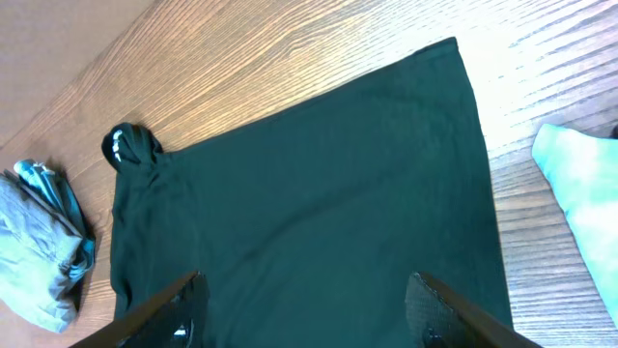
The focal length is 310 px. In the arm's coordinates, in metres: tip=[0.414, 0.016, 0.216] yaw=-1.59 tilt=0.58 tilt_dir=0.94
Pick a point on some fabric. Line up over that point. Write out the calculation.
Fabric: at (331, 199)
Going straight down, the gripper lands at: (421, 187)
Offset right in the image ≈ -0.092 m
Offset up in the image ≈ -0.021 m
Image right, in the arm's axes = (cos(yaw), sin(yaw)) = (cos(-1.59), sin(-1.59)) = (-0.019, -1.000)
Image up, in the arm's axes = (-sin(yaw), cos(yaw)) = (1.000, -0.019)
Move = offset right × image right + offset up × image up = -0.092 × (-0.019, -1.000) + (-0.021) × (1.000, -0.019) = (-0.019, 0.092) m
New position = tip + move = (0.414, 0.016) + (-0.019, 0.092) = (0.395, 0.108) m
Length of the move = √((-0.019)² + 0.092²) = 0.094 m
Lined up already (within 0.02 m)? 0.094 ≥ 0.02, so no
